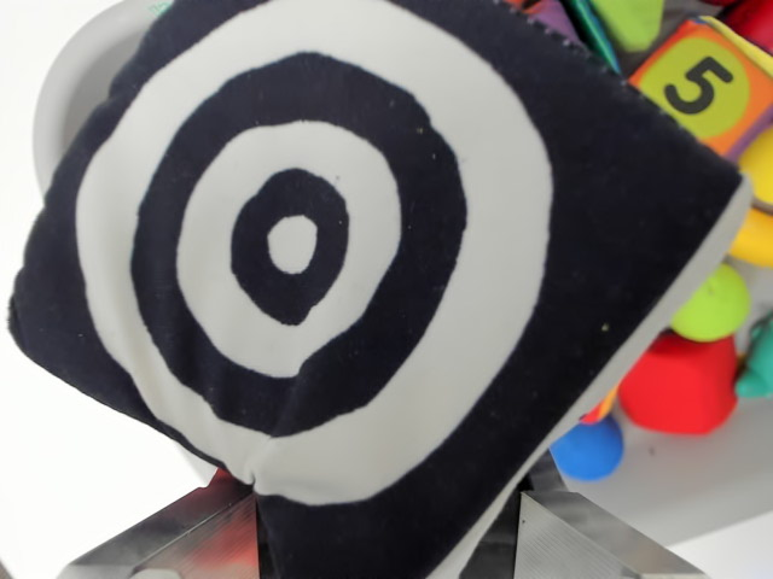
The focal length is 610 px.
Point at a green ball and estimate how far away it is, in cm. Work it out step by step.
Location: (715, 313)
Edges: (691, 339), (743, 281)
Size in pixels = sqrt((743 - 691)^2 + (339 - 281)^2) = 78 px
True size: about 5.5 cm
Depth = focal length * true size / size in pixels = 610 * 5.5 / 78 = 43.0 cm
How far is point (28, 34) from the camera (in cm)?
43.8
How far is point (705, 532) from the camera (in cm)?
52.4
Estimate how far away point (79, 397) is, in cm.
52.7
